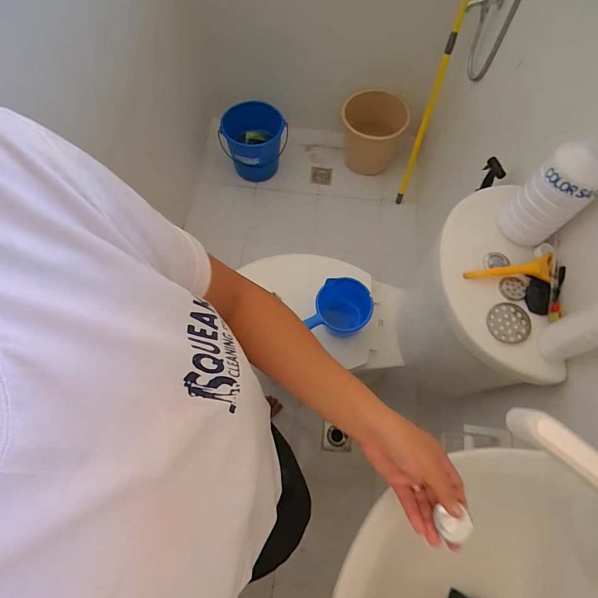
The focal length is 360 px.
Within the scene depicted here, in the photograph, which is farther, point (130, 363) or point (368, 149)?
point (368, 149)

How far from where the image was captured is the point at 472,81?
3.680 feet

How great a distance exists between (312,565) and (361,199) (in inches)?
58.14

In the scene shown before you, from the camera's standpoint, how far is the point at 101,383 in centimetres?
18.7

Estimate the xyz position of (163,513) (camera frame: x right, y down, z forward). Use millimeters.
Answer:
(-77, 121, 201)

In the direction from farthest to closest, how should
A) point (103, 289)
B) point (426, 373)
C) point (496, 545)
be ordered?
point (426, 373) → point (496, 545) → point (103, 289)

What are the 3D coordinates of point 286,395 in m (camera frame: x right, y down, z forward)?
(-0.049, 0.370, 1.356)

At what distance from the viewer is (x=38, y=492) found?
156 millimetres

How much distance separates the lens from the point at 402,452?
0.351 m

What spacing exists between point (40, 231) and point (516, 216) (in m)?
0.711

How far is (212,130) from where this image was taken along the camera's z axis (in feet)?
5.135

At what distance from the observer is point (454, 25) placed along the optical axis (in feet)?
3.786

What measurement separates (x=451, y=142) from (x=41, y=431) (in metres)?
1.552

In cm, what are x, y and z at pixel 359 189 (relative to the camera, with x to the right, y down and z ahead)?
(28.6, -52.0, 168.9)

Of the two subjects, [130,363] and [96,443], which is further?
[130,363]

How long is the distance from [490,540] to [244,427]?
0.411 meters

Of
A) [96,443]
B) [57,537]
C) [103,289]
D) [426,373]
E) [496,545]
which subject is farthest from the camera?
[426,373]

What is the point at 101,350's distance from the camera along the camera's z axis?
19.0 cm

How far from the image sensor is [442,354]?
93.2 cm

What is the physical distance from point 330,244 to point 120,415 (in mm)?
1537

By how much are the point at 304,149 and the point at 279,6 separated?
1377 mm

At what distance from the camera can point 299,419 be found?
133.1 centimetres
